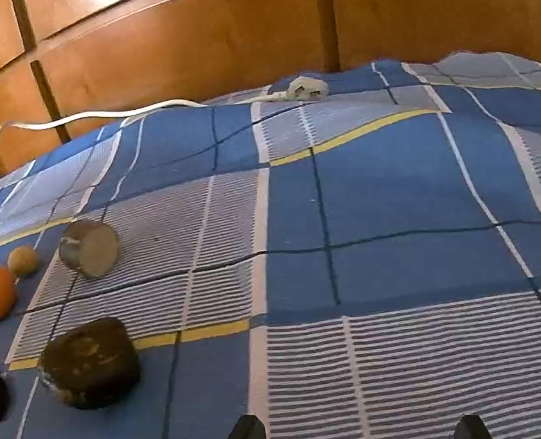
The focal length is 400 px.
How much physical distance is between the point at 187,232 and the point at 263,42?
0.309 meters

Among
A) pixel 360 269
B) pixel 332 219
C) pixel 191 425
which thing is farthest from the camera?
pixel 332 219

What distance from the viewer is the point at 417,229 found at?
0.655 feet

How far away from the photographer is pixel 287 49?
463mm

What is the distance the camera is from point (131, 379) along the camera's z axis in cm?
15.4

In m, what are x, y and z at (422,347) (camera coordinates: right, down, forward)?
(0.059, 0.049, 0.140)

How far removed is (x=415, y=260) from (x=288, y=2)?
15.05 inches

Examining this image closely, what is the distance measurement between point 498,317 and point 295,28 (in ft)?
1.374

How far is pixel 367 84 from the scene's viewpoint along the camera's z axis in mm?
405

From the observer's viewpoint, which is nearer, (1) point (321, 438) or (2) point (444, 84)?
(1) point (321, 438)

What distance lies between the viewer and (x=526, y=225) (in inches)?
7.27

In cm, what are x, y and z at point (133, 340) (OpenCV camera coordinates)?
(-7.0, 5.6, 18.3)

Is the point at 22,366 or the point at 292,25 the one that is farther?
the point at 292,25

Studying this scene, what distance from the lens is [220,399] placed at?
0.468ft

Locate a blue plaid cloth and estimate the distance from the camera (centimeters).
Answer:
(432, 280), 16.8 centimeters

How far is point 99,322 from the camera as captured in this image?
0.559 feet

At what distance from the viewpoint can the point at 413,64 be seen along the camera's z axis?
1.469 feet

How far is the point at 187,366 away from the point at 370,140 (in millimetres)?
188
